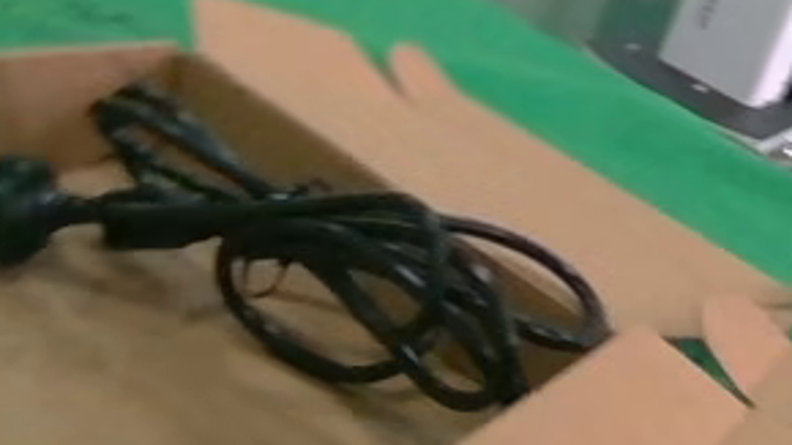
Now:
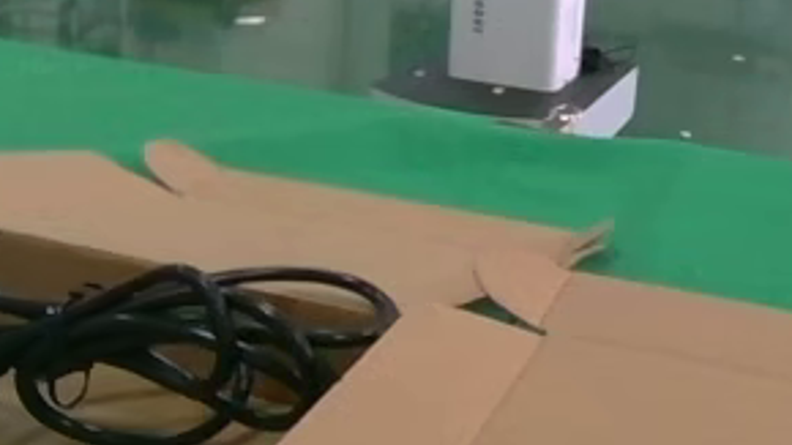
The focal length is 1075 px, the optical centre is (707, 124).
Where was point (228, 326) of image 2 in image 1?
[439, 279]
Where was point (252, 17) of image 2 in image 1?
out of view
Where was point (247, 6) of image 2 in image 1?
out of view
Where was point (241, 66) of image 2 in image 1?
out of view
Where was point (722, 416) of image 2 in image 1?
out of view
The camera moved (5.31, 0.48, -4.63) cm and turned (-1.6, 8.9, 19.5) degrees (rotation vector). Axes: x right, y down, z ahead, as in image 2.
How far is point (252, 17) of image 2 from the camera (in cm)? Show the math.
Same point in image 1: out of view, so can't triangulate
Estimated depth ≈ 406.0 cm
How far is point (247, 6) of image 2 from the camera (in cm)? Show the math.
Same point in image 1: out of view, so can't triangulate
Estimated depth ≈ 421.8 cm
